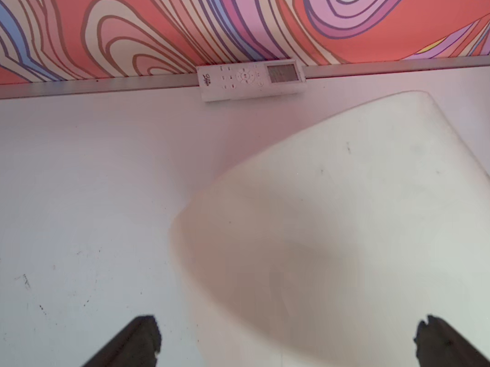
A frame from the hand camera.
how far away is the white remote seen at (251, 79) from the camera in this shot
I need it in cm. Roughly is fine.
Roughly 44 centimetres.
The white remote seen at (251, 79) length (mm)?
Roughly 154 millimetres.
